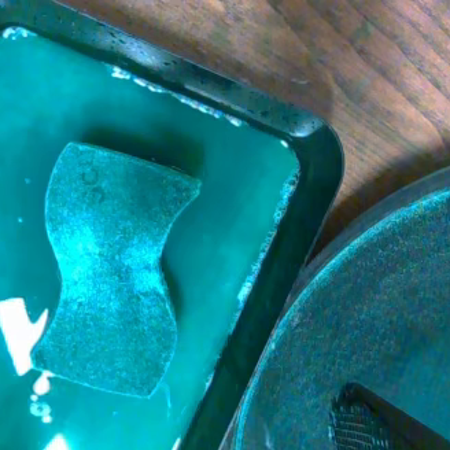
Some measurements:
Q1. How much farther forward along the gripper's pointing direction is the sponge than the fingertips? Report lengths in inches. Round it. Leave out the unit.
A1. 5

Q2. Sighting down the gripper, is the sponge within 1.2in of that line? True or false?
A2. False

